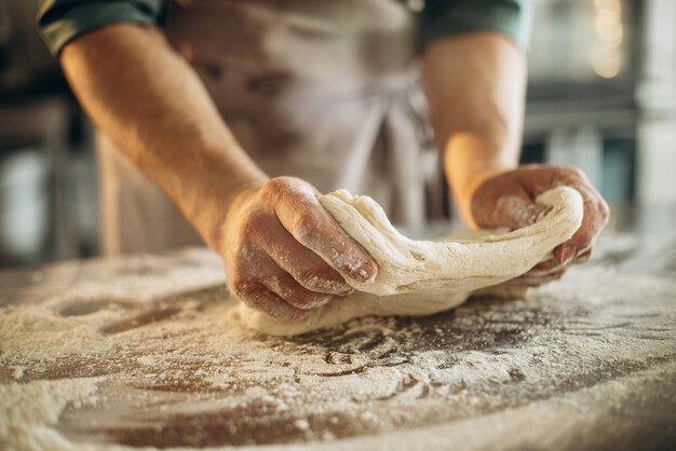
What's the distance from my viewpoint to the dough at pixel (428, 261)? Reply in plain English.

It's 69.2 centimetres away.

